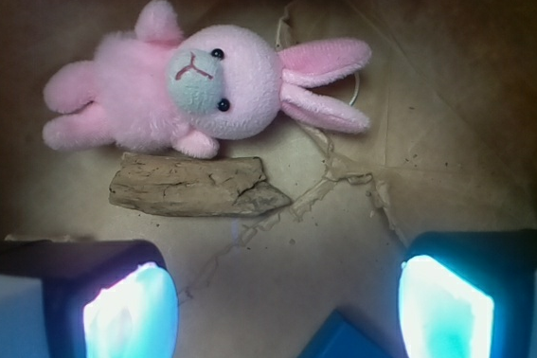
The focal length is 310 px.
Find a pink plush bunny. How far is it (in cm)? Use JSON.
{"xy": [191, 96], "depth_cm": 8.7}
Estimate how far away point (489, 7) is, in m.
0.105
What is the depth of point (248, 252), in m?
0.121
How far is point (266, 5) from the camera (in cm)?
12.5
